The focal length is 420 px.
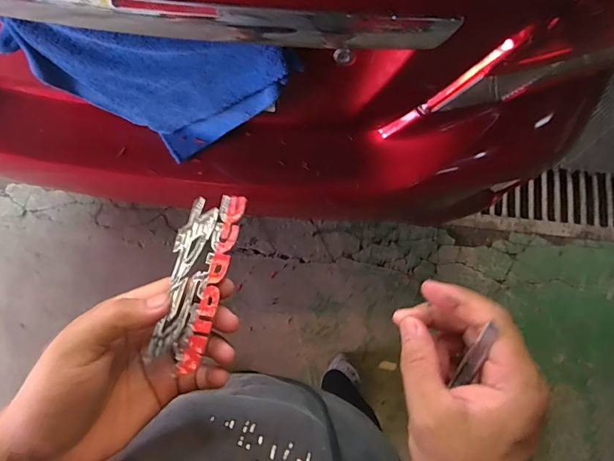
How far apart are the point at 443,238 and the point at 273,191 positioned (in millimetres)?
860

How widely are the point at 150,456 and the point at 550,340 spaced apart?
145.9cm

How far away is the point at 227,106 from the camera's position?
69.6cm

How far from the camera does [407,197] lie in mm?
1051

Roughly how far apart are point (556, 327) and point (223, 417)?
1.405m

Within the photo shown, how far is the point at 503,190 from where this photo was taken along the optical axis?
99.8 centimetres

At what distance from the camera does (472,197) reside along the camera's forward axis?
1019 millimetres

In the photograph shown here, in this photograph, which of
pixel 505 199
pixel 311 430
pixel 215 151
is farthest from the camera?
pixel 505 199

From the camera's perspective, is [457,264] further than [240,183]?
Yes

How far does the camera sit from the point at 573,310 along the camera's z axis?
1.553 metres

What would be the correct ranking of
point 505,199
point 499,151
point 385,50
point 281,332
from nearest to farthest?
point 385,50 < point 499,151 < point 281,332 < point 505,199

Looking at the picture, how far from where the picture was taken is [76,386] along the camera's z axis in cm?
24.7

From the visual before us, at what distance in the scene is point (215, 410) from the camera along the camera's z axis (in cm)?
36.4

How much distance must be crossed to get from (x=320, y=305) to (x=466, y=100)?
788 mm

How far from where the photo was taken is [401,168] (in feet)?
2.714

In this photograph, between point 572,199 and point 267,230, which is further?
point 572,199

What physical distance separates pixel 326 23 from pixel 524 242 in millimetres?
1277

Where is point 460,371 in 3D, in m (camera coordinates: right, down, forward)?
(0.100, 0.093, 0.279)

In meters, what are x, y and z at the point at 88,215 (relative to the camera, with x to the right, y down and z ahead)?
(-0.757, -0.053, 1.445)

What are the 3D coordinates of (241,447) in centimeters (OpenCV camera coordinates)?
(-5.0, 16.3, 31.8)

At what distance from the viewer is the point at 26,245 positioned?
4.359 feet

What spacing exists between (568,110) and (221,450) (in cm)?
92.4

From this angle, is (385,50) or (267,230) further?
(267,230)
